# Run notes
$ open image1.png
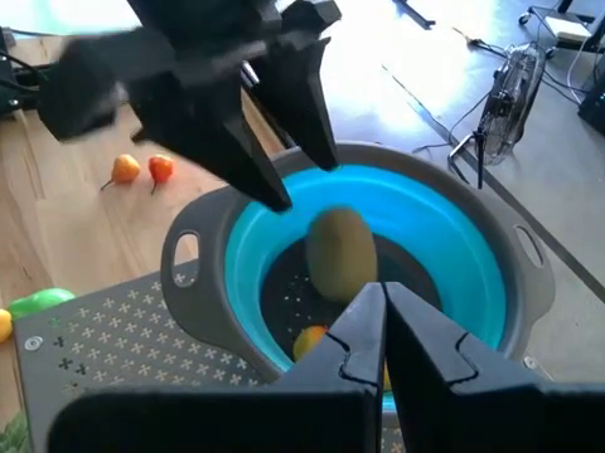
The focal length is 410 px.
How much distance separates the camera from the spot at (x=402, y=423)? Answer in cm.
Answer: around 8.3cm
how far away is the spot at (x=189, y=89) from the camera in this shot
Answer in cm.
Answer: around 17.0cm
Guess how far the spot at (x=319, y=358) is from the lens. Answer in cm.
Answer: around 6.5cm
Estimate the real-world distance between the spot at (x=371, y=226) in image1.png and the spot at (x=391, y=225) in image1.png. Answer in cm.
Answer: around 1.7cm
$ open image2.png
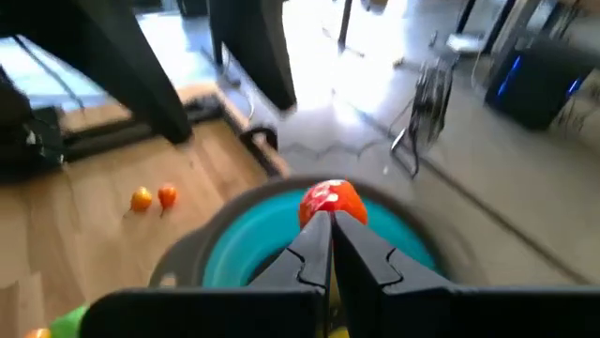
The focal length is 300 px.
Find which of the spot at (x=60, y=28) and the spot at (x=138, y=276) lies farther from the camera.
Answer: the spot at (x=138, y=276)
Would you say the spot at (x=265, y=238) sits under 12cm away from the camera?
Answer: no
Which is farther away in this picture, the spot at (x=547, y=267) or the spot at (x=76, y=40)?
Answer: the spot at (x=547, y=267)
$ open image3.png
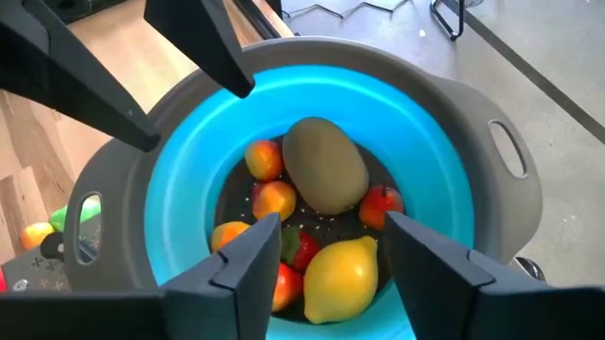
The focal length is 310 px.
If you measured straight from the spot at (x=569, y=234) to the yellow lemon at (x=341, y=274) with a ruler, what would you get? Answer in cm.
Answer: around 146.7cm
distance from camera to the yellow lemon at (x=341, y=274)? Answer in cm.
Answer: around 17.6cm
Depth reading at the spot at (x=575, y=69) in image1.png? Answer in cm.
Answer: around 277.3cm
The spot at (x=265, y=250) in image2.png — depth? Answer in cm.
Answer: around 28.6cm
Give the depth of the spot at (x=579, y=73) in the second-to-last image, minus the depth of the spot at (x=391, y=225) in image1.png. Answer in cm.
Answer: 166.8cm
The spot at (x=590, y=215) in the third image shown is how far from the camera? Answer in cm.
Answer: around 123.8cm
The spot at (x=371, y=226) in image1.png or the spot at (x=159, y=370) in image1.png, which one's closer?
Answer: the spot at (x=159, y=370) in image1.png
